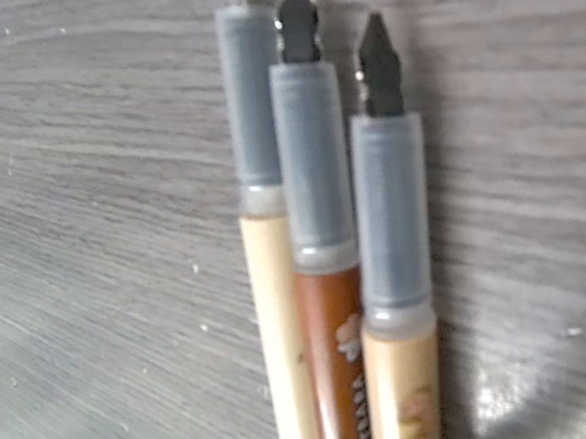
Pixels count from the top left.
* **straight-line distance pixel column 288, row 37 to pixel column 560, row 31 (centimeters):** 4.5
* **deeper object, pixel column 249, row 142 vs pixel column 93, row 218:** pixel column 93, row 218
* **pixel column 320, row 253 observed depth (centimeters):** 10.0
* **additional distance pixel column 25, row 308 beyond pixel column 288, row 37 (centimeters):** 15.0
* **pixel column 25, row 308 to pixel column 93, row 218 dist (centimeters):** 8.2
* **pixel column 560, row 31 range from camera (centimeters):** 6.6
